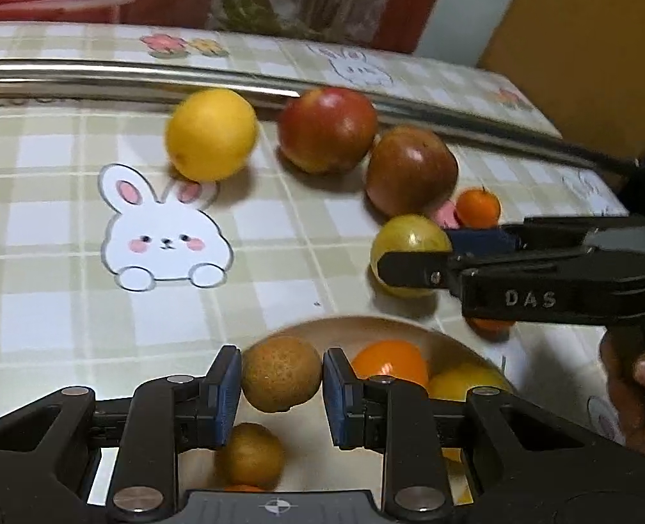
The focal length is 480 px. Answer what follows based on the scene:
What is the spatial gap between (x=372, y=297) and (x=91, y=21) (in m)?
0.54

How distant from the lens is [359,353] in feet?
0.71

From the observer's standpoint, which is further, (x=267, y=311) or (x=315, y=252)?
(x=315, y=252)

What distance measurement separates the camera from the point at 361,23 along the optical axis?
71.6 cm

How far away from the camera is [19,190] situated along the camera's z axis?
23.2 centimetres

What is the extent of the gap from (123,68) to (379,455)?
29.2cm

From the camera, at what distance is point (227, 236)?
0.27 meters

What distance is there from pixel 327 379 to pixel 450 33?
1.15 metres

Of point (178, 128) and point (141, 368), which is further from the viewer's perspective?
point (178, 128)

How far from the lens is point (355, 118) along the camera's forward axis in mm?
305

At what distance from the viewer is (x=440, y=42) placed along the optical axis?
1076mm

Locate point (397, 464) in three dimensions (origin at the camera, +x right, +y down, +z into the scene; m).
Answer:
(0.013, 0.033, 0.073)

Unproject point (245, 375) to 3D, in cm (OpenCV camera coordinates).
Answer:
(-2.3, 3.4, 14.1)

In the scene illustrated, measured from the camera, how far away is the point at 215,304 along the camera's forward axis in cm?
23.7

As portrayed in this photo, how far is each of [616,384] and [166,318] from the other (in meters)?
0.23

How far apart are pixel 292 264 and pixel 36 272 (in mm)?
140

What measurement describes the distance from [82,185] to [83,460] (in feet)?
0.70

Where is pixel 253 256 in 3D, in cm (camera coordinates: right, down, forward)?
(-3.8, -0.3, 26.7)

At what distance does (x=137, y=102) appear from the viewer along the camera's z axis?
317 millimetres

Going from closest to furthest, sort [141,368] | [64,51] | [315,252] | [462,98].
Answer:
[141,368], [315,252], [64,51], [462,98]

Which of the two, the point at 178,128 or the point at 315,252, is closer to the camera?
the point at 178,128

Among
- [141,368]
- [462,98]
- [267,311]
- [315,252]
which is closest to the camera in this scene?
[141,368]

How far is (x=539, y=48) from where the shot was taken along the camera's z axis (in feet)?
2.05
